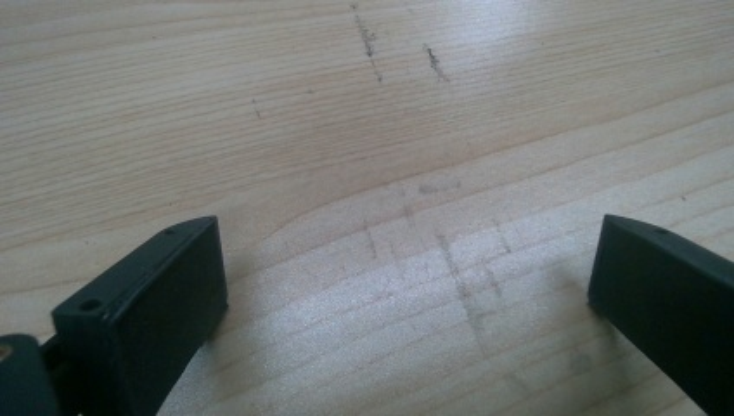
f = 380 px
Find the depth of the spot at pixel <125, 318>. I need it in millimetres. It's roughly 56 mm from the lens.
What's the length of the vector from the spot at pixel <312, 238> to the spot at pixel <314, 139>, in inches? About 1.3 in apart.
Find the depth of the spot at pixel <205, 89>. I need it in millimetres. Looks like 129 mm.
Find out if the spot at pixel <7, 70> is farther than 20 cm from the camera no
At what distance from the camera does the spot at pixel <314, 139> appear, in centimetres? Maybe 11.9 cm.
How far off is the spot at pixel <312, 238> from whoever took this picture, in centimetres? Looks like 10.5 cm.
